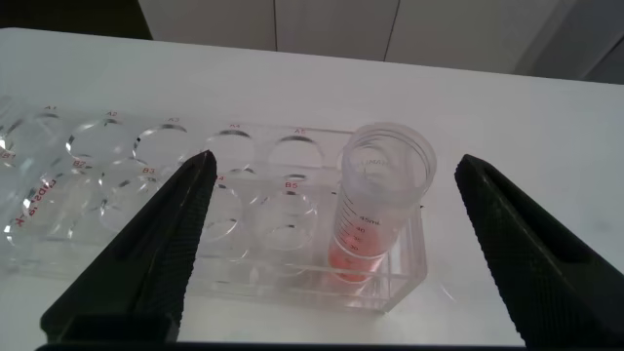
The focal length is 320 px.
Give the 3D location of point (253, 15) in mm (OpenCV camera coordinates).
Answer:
(-169, -512, 1009)

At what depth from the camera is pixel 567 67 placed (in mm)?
869

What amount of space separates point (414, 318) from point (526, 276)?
12.0cm

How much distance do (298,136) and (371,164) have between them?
79mm

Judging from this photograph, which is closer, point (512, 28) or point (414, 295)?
point (414, 295)

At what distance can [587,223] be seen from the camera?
226 mm

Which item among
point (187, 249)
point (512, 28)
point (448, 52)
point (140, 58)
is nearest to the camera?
point (187, 249)

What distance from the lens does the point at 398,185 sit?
0.11 m

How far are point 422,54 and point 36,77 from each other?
3.153 ft

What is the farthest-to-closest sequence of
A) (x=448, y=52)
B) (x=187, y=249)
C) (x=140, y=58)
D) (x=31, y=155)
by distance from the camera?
(x=448, y=52) → (x=140, y=58) → (x=31, y=155) → (x=187, y=249)

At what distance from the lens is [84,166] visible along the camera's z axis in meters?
0.17

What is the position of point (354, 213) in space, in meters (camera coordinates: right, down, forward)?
(0.018, 0.014, 0.116)

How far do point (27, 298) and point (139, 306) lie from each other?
0.601ft

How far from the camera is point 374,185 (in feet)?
0.34

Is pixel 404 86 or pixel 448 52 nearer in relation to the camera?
pixel 404 86

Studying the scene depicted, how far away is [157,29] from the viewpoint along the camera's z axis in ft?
3.02

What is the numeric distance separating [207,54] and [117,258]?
0.30 metres

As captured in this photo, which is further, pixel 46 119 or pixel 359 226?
pixel 46 119

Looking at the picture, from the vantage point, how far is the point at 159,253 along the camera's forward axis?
0.07 m

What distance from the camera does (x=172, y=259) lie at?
0.267 feet

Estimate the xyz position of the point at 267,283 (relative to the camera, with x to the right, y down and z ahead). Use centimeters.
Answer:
(-2.4, 6.7, 19.3)

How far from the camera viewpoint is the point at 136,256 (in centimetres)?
7.4
